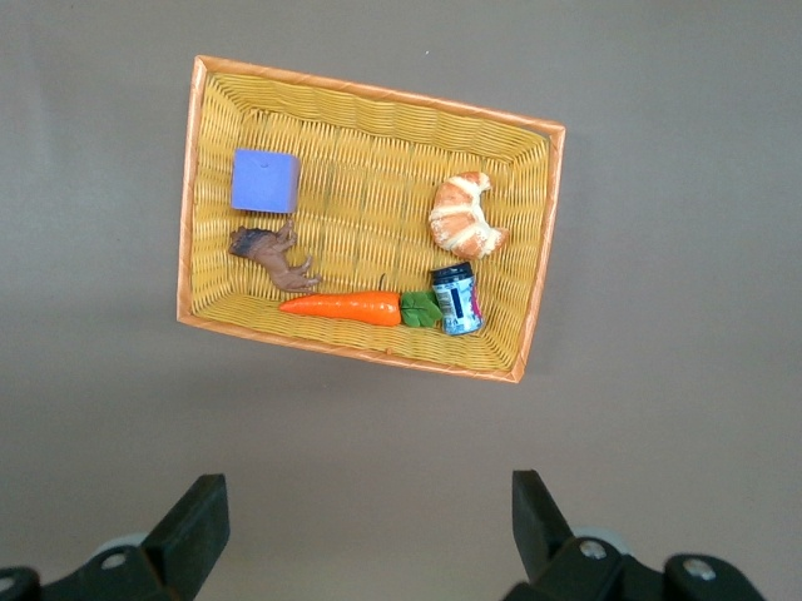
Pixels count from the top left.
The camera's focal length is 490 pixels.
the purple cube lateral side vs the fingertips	Left
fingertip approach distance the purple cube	36 centimetres
